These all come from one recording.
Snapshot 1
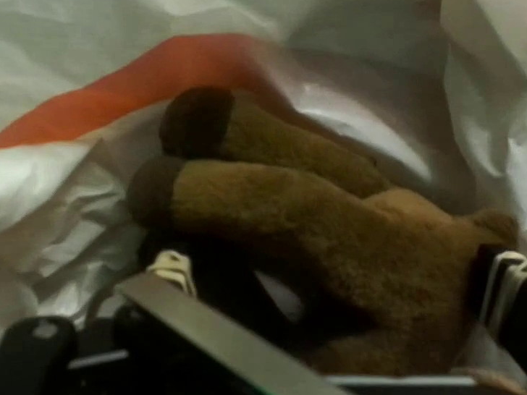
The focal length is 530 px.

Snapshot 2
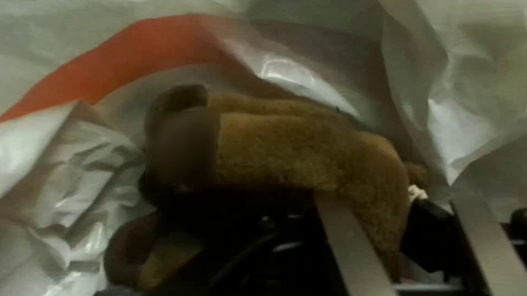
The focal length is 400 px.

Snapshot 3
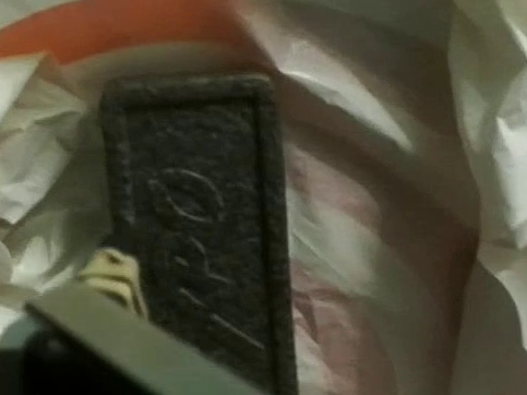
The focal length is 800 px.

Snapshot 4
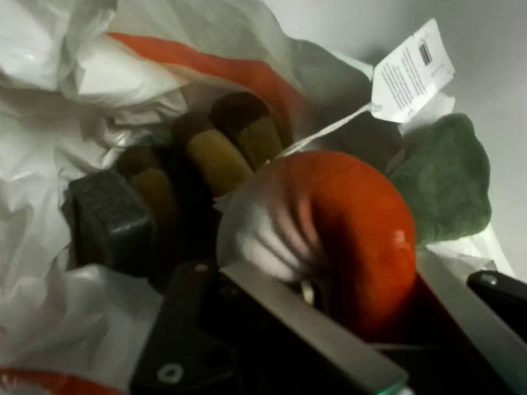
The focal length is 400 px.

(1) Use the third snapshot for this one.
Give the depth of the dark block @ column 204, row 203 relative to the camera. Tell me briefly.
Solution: Depth: 0.210 metres.
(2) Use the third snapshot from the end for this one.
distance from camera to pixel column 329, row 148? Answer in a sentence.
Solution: I'd say 0.121 metres.
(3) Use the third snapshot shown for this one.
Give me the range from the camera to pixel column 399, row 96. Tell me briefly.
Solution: 0.230 metres, roughly.
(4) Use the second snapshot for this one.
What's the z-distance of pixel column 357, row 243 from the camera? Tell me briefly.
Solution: Somewhere near 0.095 metres.
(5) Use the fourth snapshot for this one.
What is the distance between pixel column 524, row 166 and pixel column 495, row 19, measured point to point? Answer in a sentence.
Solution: That's roughly 0.083 metres.
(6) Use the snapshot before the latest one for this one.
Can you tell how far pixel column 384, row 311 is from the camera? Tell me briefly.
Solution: About 0.253 metres from the camera.
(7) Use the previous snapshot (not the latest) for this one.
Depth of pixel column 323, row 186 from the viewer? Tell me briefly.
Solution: Close to 0.240 metres.
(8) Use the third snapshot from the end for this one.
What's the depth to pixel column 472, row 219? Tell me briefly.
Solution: Depth: 0.103 metres.
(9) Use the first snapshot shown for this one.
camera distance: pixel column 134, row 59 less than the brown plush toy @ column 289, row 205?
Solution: No
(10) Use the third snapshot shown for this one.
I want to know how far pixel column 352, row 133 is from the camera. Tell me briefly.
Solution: Estimated at 0.233 metres.
